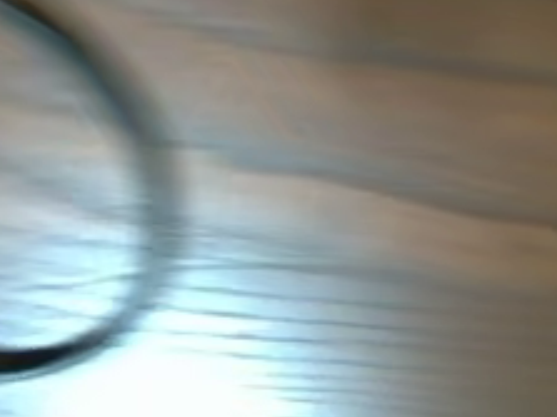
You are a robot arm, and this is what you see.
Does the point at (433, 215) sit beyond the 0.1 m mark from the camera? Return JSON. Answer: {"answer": true}
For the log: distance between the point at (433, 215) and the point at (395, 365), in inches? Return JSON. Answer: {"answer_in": 1.5}
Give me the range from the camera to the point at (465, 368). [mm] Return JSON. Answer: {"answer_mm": 189}
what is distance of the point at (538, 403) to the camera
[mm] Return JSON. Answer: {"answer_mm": 189}
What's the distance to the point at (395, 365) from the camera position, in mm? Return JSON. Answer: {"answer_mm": 190}
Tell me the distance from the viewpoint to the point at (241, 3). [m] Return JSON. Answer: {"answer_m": 0.172}
